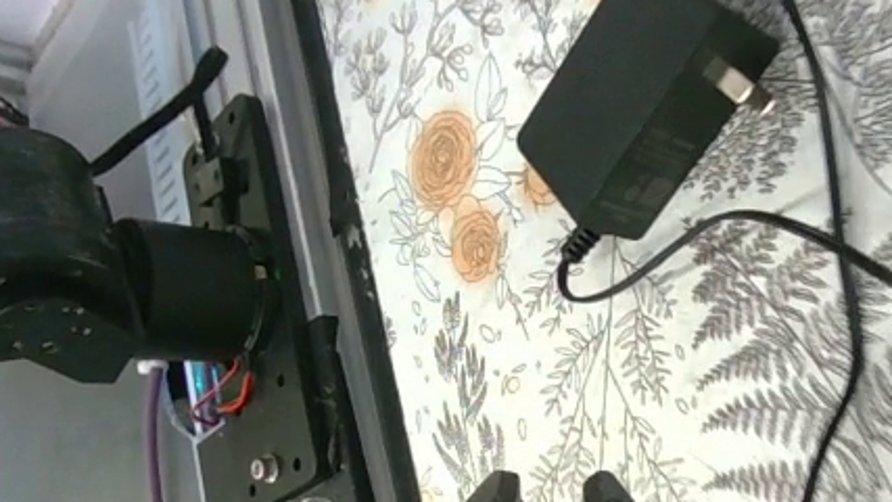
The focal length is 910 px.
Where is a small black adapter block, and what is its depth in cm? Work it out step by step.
Pixel: (667, 61)
Endpoints: (570, 212), (715, 2)
Size in pixels = sqrt((715 - 570)^2 + (212 - 2)^2) = 255 px
True size ≈ 7.0 cm
Depth = focal length * true size / size in pixels = 910 * 7.0 / 255 = 25.0 cm
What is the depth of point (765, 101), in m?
0.252
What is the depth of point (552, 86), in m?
0.281
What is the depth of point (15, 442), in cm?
66.0
